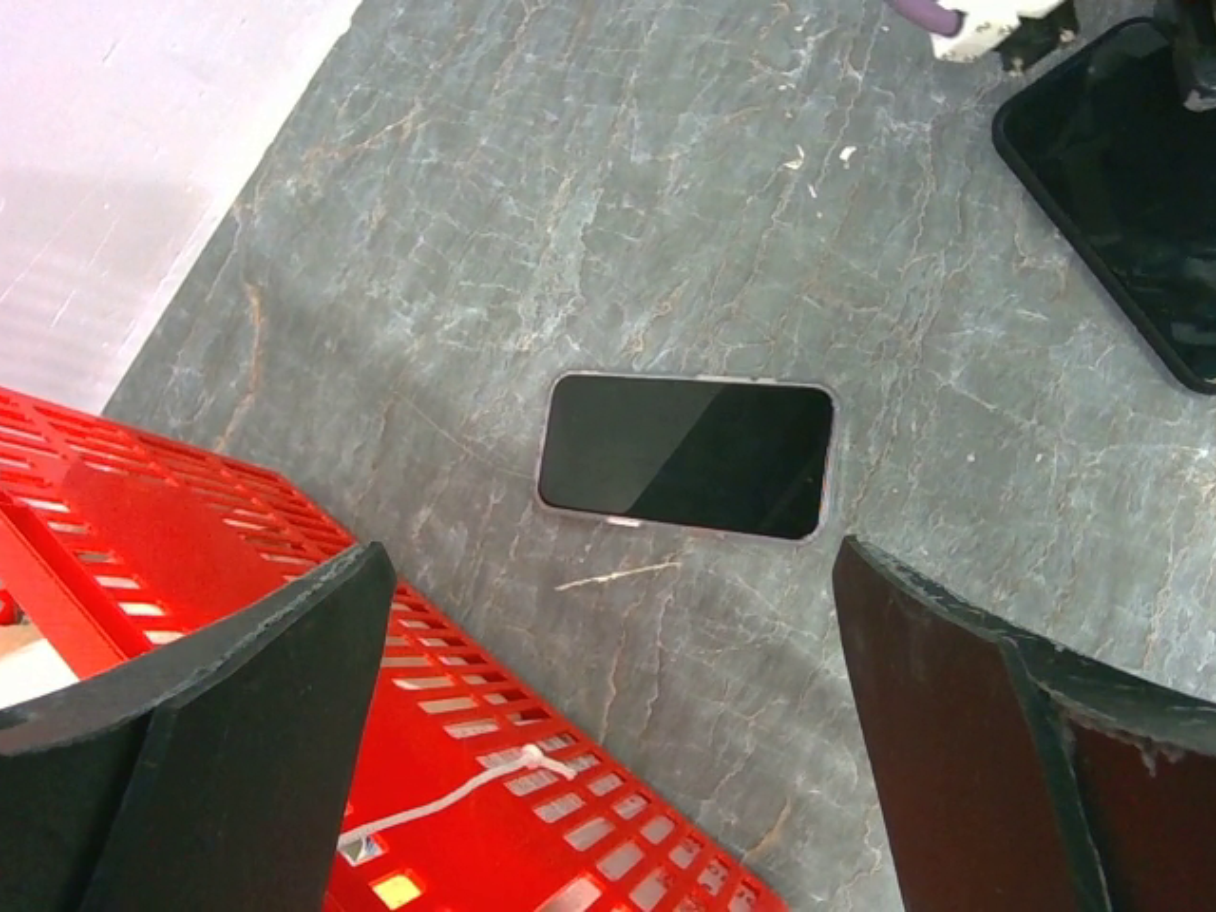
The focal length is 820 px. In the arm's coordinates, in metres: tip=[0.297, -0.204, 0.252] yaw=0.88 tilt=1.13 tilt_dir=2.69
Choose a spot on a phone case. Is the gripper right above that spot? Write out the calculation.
Phone case: at (1021, 99)
Spot straight below the gripper: (854, 594)
Gap right in the image ≈ 0.085 m
Gap up in the image ≈ 0.212 m
Image right, in the arm's axes = (cos(yaw), sin(yaw)) = (cos(0.88), sin(0.88)) = (0.637, 0.771)
Image up, in the arm's axes = (-sin(yaw), cos(yaw)) = (-0.771, 0.637)
Move = gap right × image right + gap up × image up = 0.085 × (0.637, 0.771) + 0.212 × (-0.771, 0.637) = (-0.109, 0.201) m
Target = tip + move = (0.297, -0.204) + (-0.109, 0.201) = (0.188, -0.003) m
Distance to move = √((-0.109)² + 0.201²) = 0.229 m
Lined up (within 0.02 m)? 0.229 ≥ 0.02, so no
